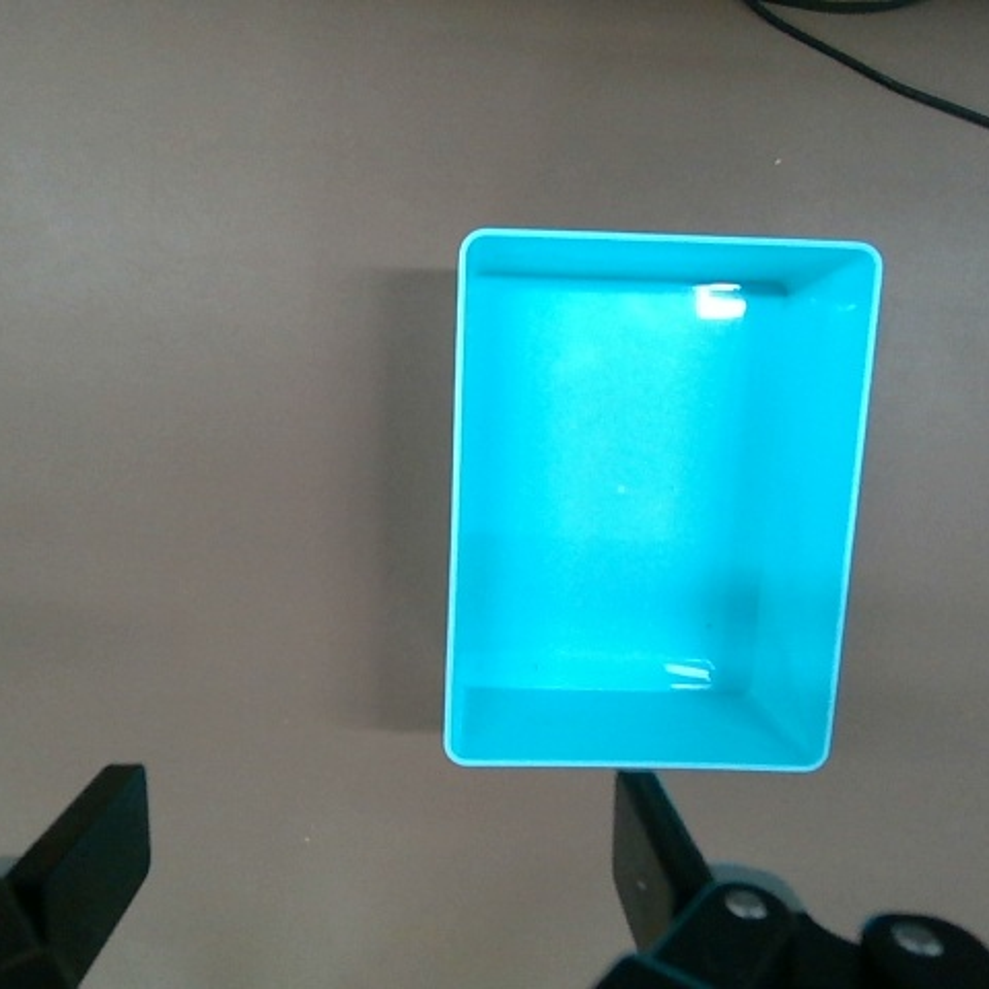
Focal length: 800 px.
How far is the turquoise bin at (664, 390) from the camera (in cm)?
50.0
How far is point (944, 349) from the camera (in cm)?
53.9
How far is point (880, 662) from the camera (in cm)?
57.7
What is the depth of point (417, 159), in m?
0.517
